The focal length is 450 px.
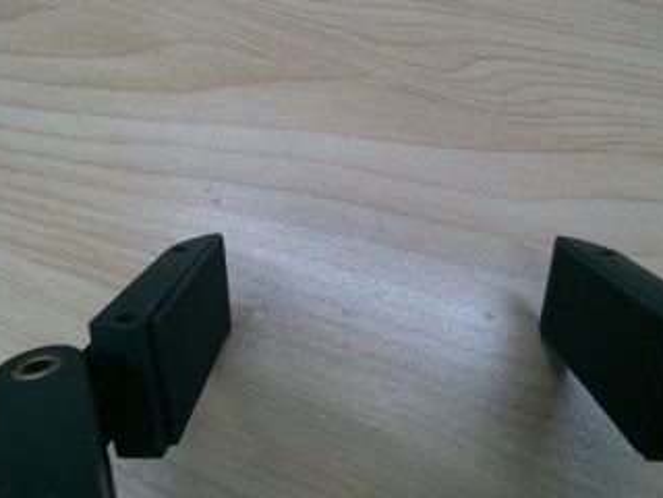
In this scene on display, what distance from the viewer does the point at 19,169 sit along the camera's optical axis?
0.128 meters

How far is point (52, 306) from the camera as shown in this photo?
0.110 meters

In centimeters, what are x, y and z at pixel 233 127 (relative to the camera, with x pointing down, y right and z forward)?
(-3.6, -2.9, 13.3)

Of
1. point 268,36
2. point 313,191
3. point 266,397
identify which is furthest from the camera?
point 268,36

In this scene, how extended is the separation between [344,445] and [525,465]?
0.038 m

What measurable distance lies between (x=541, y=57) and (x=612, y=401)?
0.384 feet

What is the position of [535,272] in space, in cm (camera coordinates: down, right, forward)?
(0.6, 5.2, 11.1)

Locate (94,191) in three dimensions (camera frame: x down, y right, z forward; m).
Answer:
(-0.015, -0.064, 0.124)

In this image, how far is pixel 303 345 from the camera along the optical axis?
104 mm

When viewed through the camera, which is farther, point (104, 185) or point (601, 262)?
point (104, 185)

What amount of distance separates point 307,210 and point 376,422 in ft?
0.183

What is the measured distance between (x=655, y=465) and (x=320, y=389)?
0.071 m

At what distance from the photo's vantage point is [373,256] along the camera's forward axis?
0.114 m

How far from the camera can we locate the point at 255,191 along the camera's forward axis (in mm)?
123

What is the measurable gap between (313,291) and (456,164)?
0.055 meters

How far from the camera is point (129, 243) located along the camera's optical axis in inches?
4.61

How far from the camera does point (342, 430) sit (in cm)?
9.6

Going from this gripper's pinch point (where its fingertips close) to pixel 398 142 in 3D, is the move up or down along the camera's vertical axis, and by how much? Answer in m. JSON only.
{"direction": "up", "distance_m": 0.040}

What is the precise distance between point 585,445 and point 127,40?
0.573 ft

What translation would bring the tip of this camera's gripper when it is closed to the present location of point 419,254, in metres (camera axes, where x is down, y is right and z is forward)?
(-0.007, 0.009, 0.002)

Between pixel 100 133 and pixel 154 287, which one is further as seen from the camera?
pixel 100 133

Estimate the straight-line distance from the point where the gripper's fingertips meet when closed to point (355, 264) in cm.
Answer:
0.9

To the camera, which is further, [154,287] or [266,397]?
[266,397]

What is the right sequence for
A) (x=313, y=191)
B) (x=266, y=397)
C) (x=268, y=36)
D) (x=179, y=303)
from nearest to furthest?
(x=179, y=303), (x=266, y=397), (x=313, y=191), (x=268, y=36)

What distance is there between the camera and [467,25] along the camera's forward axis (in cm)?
15.2

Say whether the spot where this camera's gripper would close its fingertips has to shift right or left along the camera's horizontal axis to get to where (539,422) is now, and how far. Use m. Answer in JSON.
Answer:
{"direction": "right", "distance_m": 0.032}

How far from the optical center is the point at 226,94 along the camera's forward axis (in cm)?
13.9
